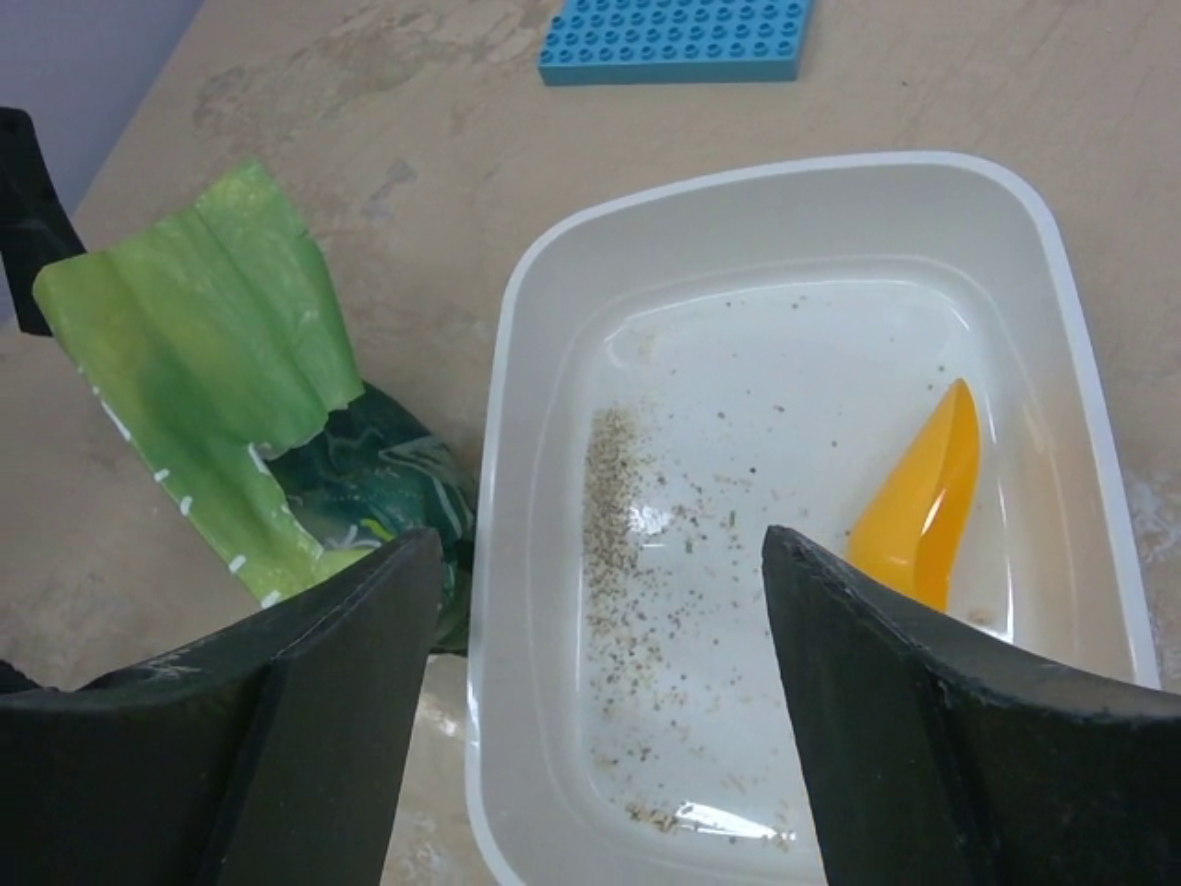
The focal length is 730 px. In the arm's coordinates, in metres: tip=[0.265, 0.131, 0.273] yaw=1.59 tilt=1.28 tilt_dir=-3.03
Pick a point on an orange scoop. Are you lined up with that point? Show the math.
Orange scoop: at (905, 539)
Spot straight below the gripper: (755, 666)
Gap right in the image ≈ 0.076 m
Gap up in the image ≈ 0.046 m
Image right, in the arm's axes = (cos(yaw), sin(yaw)) = (cos(1.59), sin(1.59)) = (-0.019, 1.000)
Image up, in the arm's axes = (-sin(yaw), cos(yaw)) = (-1.000, -0.019)
Move = gap right × image right + gap up × image up = 0.076 × (-0.019, 1.000) + 0.046 × (-1.000, -0.019) = (-0.047, 0.075) m
Goal = tip + move = (0.265, 0.131) + (-0.047, 0.075) = (0.218, 0.206) m
Distance to move = √((-0.047)² + 0.075²) = 0.089 m
Lined up (within 0.02 m)? 0.089 ≥ 0.02, so no
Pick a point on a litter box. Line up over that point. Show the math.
Litter box: at (727, 346)
Spot straight below the gripper: (755, 666)
Gap right in the image ≈ -0.001 m
Gap up in the image ≈ 0.184 m
Image right, in the arm's axes = (cos(yaw), sin(yaw)) = (cos(1.59), sin(1.59)) = (-0.019, 1.000)
Image up, in the arm's axes = (-sin(yaw), cos(yaw)) = (-1.000, -0.019)
Move = gap right × image right + gap up × image up = -0.001 × (-0.019, 1.000) + 0.184 × (-1.000, -0.019) = (-0.184, -0.004) m
Goal = tip + move = (0.265, 0.131) + (-0.184, -0.004) = (0.081, 0.127) m
Distance to move = √((-0.184)² + (-0.004)²) = 0.184 m
Already lined up (within 0.02 m)? 0.184 ≥ 0.02, so no
